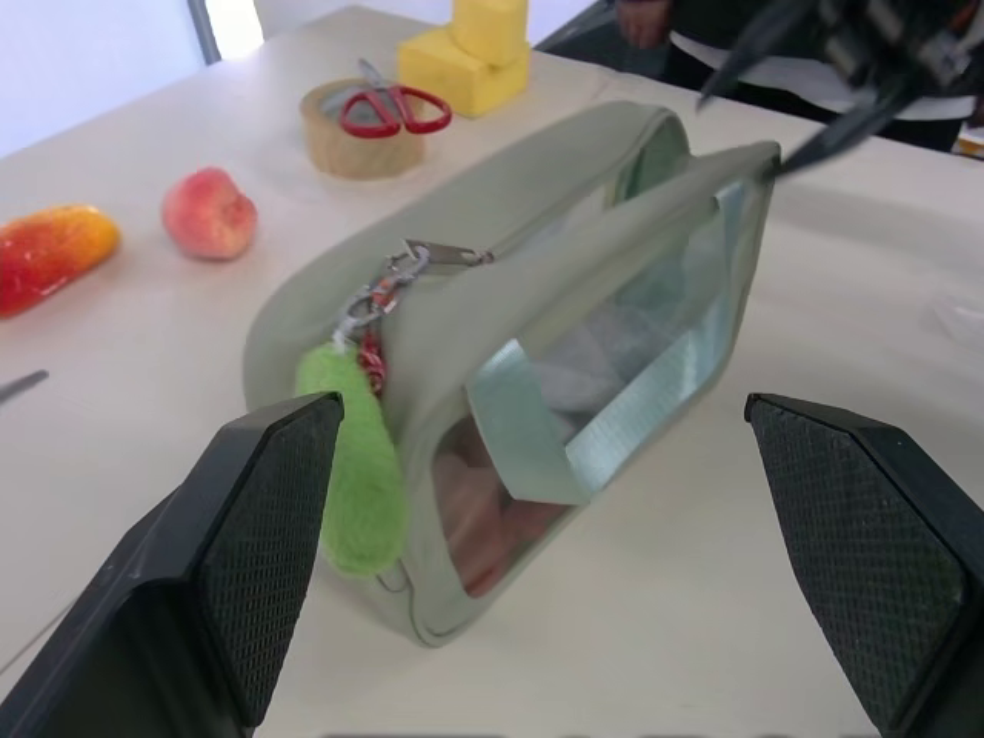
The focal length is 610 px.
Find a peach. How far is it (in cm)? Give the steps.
Pixel: (209, 219)
Edges: (177, 245), (241, 192)
Size in pixels = sqrt((241 - 177)^2 + (245 - 192)^2) = 83 px
Actual size ≈ 5.6 cm
Distance = focal length * actual size / size in pixels = 610 * 5.6 / 83 = 41.2 cm
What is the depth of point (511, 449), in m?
0.197
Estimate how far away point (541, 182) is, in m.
0.235
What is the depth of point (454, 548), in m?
0.224
